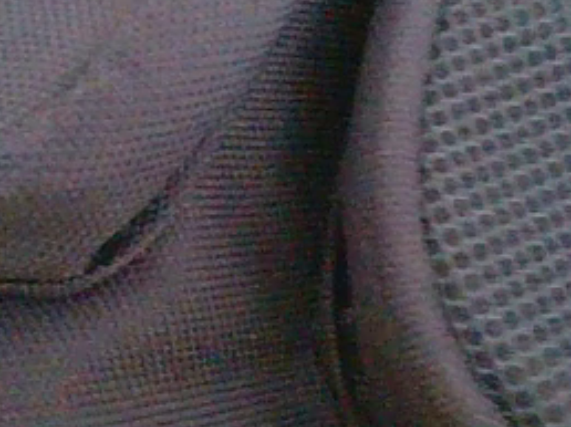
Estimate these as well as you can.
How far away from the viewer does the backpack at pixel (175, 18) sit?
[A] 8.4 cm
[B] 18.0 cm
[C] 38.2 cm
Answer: [A]
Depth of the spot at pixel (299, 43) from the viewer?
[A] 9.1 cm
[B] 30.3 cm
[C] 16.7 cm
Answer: [A]
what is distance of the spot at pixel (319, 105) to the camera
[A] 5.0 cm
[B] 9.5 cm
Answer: [B]
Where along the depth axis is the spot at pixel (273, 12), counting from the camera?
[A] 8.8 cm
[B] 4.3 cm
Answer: [A]
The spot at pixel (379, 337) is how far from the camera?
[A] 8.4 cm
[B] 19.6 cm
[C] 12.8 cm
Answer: [A]
